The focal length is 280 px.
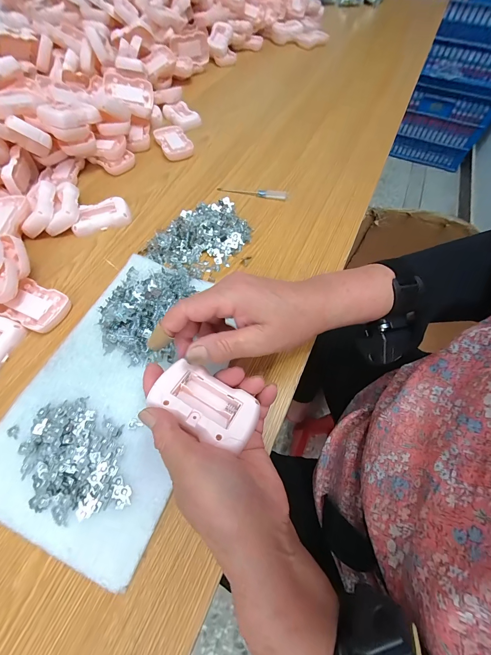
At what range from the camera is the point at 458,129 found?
5.184ft

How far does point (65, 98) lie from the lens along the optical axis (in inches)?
18.77

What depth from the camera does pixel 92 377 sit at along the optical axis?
30.2 cm

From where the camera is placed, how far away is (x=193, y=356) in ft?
0.702

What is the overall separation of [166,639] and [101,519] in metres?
0.102

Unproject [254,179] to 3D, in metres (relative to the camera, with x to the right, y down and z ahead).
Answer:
(0.016, -0.269, 0.502)

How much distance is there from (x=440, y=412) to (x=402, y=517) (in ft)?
0.321

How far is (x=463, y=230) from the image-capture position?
93.5cm

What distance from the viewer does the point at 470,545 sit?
177mm

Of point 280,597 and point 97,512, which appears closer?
point 280,597

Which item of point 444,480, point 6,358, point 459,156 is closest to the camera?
point 444,480

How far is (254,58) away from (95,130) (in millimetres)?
597

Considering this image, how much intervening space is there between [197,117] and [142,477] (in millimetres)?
647

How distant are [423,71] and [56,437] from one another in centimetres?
204.5

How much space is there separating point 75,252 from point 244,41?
788 millimetres

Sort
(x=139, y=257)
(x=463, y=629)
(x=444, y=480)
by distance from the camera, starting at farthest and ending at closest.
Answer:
(x=139, y=257) > (x=444, y=480) > (x=463, y=629)

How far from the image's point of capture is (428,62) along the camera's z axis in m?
1.316

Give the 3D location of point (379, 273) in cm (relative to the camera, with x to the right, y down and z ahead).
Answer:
(12.6, -5.1, 26.1)

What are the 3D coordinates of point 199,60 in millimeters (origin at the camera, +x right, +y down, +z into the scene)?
(-111, -651, 673)

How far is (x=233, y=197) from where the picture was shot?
18.52 inches

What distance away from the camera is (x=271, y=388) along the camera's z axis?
233mm

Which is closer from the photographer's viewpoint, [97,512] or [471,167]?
[97,512]
